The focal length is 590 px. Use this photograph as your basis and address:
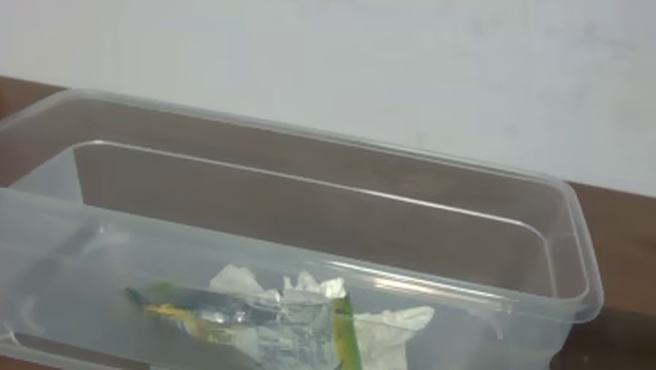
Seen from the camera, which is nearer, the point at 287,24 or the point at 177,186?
the point at 177,186

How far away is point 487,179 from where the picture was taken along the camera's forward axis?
34.7 cm

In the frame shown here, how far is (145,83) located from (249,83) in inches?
4.75

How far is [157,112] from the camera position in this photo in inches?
15.01

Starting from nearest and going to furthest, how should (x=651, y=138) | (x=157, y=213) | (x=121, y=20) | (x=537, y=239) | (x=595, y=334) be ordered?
(x=537, y=239)
(x=595, y=334)
(x=157, y=213)
(x=651, y=138)
(x=121, y=20)

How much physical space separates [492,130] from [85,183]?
1.258ft

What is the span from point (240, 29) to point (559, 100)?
0.324 m

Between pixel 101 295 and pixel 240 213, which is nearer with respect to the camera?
pixel 101 295

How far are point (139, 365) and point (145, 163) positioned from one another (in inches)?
5.34

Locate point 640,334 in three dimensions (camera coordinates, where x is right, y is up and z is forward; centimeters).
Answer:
(21.0, -10.0, 37.1)

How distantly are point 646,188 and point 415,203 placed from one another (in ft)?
1.130

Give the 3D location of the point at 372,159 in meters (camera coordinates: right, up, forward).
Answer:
(0.027, 0.015, 0.358)

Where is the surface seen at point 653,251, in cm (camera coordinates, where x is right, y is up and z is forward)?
(28.0, -5.7, 48.2)

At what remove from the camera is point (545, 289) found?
307mm

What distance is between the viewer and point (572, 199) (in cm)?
31.4

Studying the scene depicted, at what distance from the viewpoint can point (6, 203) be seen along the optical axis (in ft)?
0.901

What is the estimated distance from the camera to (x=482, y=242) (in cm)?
36.4

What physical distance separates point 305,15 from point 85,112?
0.902 ft

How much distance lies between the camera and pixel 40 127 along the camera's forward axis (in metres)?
0.361

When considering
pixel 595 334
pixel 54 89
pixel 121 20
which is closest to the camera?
pixel 595 334

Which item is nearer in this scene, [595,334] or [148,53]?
[595,334]

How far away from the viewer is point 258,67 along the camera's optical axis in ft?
2.050

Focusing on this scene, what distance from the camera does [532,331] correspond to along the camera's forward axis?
0.248 metres
